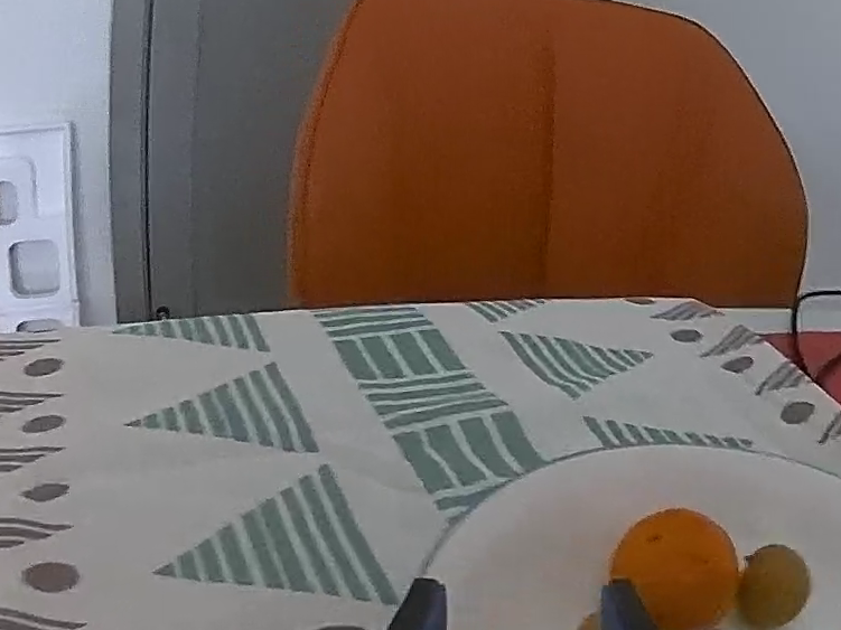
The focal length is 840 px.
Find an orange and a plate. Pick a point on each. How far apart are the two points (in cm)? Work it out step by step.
Orange: pixel (675, 555), depth ≈ 24.8 cm
Plate: pixel (525, 561), depth ≈ 24.9 cm
Difference in the image plane ≈ 4.5 cm
Depth difference = 24.9 - 24.8 = 0.1 cm
Distance = √(difference in the image plane² + depth difference²) = √(4.5² + 0.1²) = 4.5 cm
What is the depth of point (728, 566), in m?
0.249
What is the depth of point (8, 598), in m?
0.221
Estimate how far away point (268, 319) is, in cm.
40.4
